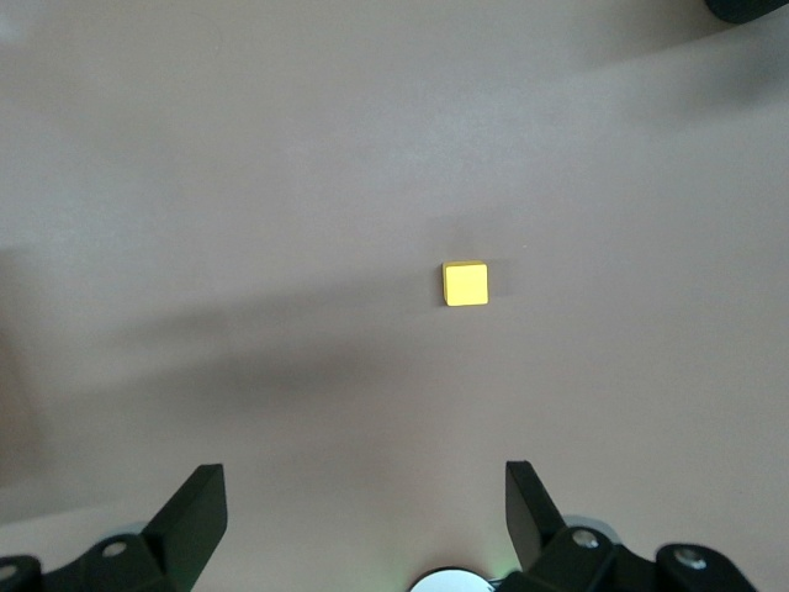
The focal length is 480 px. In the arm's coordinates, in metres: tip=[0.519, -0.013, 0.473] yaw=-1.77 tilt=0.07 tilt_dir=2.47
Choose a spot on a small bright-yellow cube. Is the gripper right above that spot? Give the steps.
Small bright-yellow cube: pixel (464, 278)
Going straight down, the gripper lands at: (397, 278)
Offset right in the image ≈ 0.082 m
Offset up in the image ≈ 0.006 m
Image right, in the arm's axes = (cos(yaw), sin(yaw)) = (cos(-1.77), sin(-1.77)) = (-0.198, -0.980)
Image up, in the arm's axes = (-sin(yaw), cos(yaw)) = (0.980, -0.198)
Move = offset right × image right + offset up × image up = 0.082 × (-0.198, -0.980) + 0.006 × (0.980, -0.198) = (-0.010, -0.082) m
Goal = tip + move = (0.519, -0.013) + (-0.010, -0.082) = (0.509, -0.095) m
Distance to move = √((-0.010)² + (-0.082)²) = 0.083 m
Lined up (within 0.02 m)? 0.083 ≥ 0.02, so no
